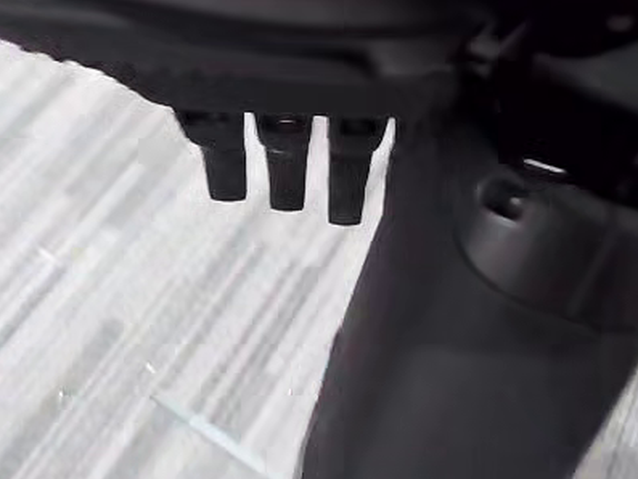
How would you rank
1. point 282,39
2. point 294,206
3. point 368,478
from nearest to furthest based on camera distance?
point 282,39
point 368,478
point 294,206

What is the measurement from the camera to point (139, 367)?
61.8 centimetres

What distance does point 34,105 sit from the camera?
0.883 m

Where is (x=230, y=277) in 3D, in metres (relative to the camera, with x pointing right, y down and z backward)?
(-0.120, 0.051, -0.656)

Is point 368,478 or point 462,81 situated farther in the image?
point 368,478

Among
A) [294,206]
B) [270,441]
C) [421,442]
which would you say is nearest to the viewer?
[421,442]

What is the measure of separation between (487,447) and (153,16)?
0.268ft

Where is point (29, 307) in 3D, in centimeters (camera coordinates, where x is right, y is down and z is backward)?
(-40.1, 9.4, -69.2)

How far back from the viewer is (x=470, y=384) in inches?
2.96

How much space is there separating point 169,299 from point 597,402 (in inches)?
25.01

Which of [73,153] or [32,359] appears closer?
[32,359]

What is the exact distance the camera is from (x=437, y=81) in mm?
60

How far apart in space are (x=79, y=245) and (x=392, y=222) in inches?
29.18

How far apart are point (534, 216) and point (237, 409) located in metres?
0.565

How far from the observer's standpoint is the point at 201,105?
72mm

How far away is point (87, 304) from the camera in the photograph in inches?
26.64

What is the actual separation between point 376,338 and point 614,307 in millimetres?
40

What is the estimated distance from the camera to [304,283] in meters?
0.632

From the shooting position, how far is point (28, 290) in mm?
708

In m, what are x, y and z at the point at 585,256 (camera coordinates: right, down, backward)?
(0.037, 0.002, -0.065)

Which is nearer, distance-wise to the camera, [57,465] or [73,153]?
[57,465]

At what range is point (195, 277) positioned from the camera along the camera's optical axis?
66.5cm

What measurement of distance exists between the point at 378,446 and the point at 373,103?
0.078m
